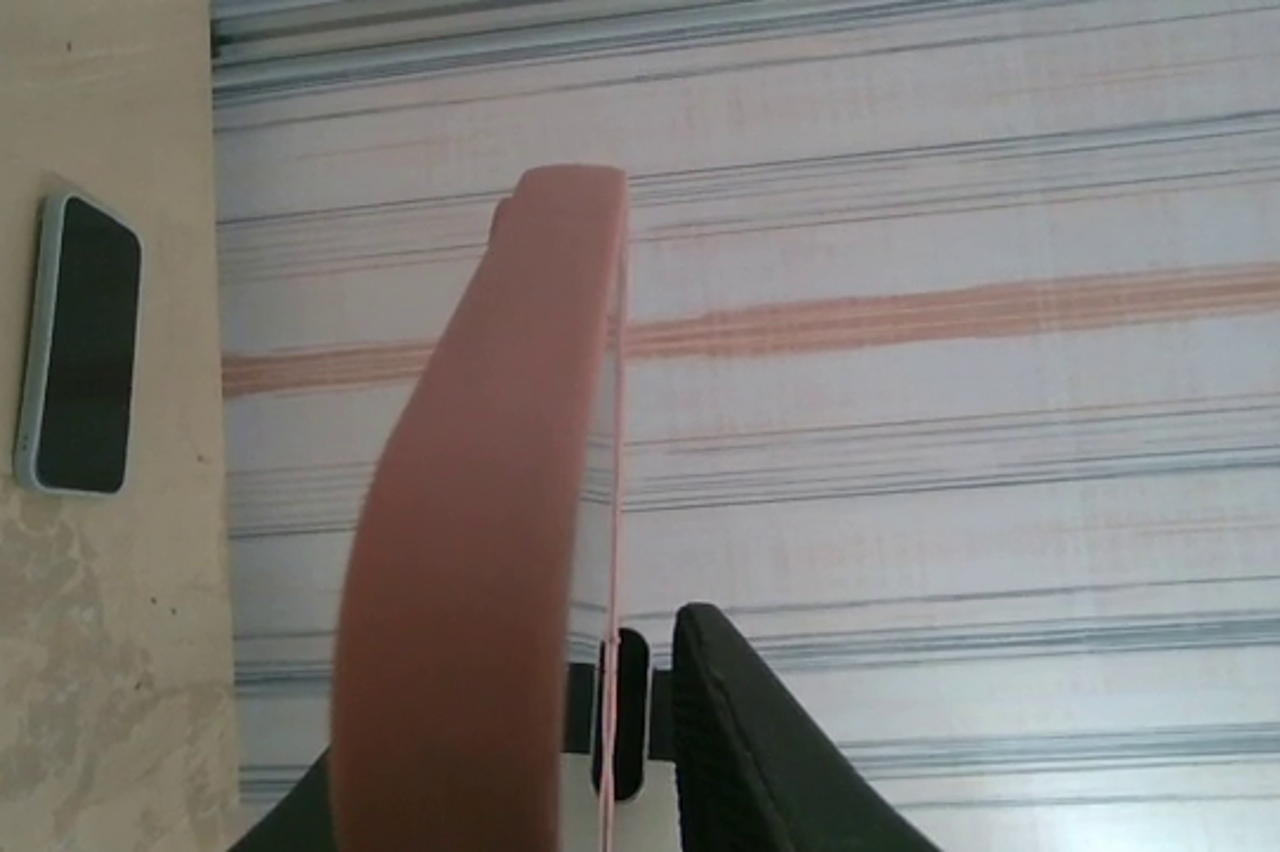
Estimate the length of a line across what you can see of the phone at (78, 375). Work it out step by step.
True size ≈ 15.2 cm
Edges: (67, 494), (95, 200)
Size in pixels = √((95 - 67)² + (494 - 200)²) = 295 px
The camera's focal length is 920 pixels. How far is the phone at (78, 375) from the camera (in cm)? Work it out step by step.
Distance = focal length · true size / size in pixels = 920 · 15.2 / 295 = 47.4 cm
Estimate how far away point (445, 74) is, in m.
0.696
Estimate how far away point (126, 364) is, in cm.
49.8
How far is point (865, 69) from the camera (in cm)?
66.2
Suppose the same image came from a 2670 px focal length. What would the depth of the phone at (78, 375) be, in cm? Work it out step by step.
Distance = focal length · true size / size in pixels = 2670 · 15.2 / 295 = 137.6 cm
